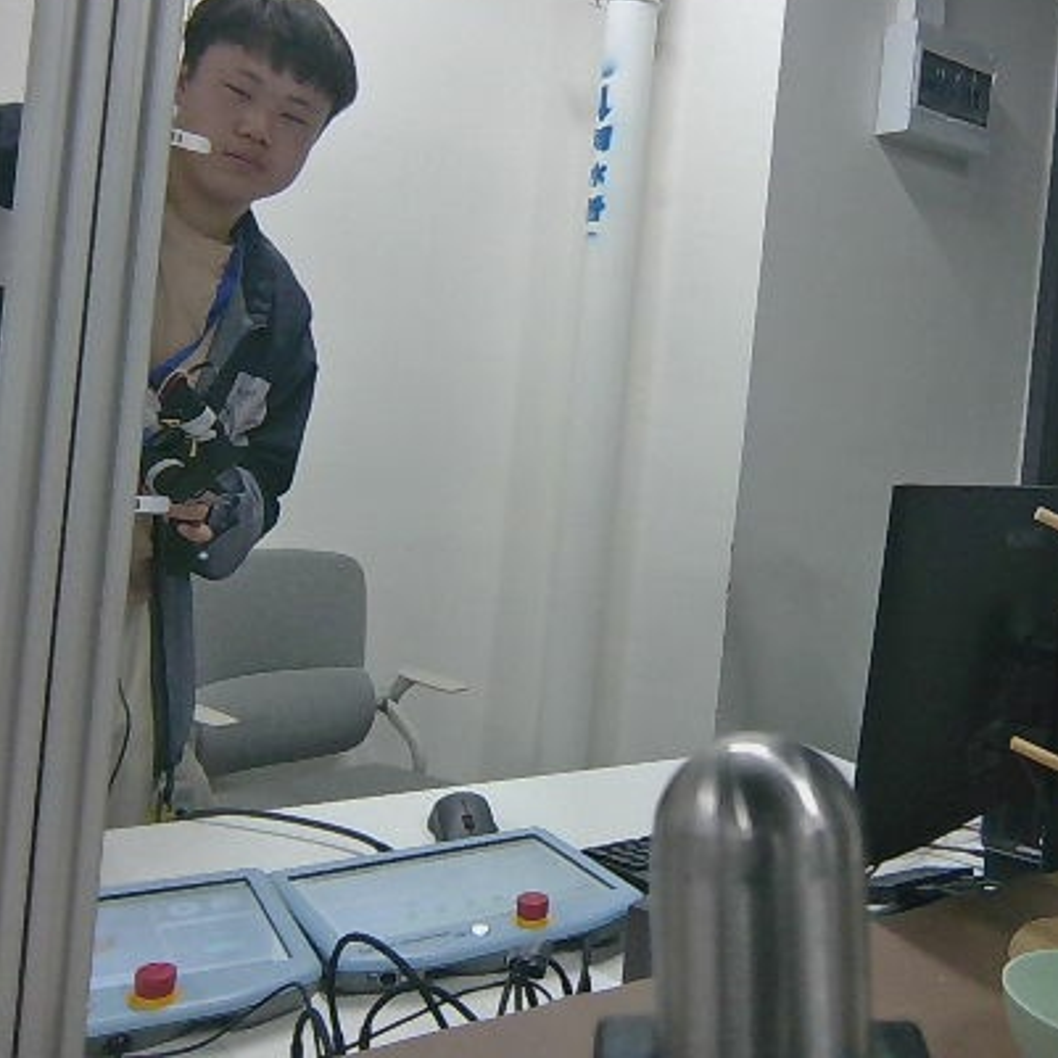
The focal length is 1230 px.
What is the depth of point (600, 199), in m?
2.69
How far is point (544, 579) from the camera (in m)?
2.89
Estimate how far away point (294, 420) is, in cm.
169.9
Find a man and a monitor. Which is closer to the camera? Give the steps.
Man: pixel (246, 56), depth ≈ 135.8 cm
Monitor: pixel (980, 663), depth ≈ 113.9 cm
Compare the depths: 113.9 < 135.8
Closer: monitor
